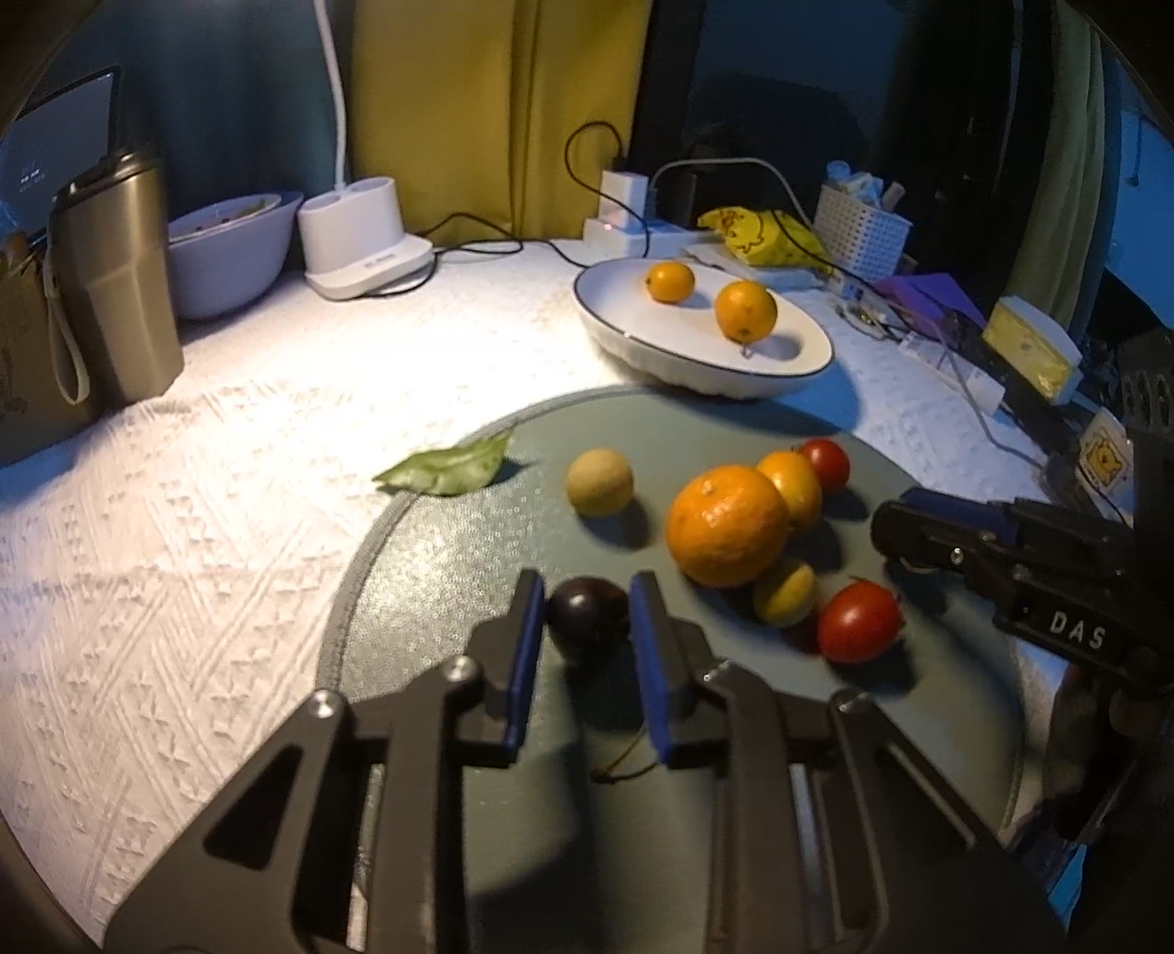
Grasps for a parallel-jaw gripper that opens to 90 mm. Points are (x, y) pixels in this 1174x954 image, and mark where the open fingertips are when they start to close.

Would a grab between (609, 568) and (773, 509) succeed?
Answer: Yes

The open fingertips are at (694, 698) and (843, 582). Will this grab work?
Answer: No

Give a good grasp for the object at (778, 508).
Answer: [[679, 487], [781, 659]]

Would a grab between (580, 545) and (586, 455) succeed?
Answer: Yes

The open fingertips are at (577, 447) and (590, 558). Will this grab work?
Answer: Yes

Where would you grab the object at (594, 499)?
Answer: [[563, 470], [623, 536]]

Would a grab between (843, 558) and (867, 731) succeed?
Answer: Yes

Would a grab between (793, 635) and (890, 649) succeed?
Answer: Yes

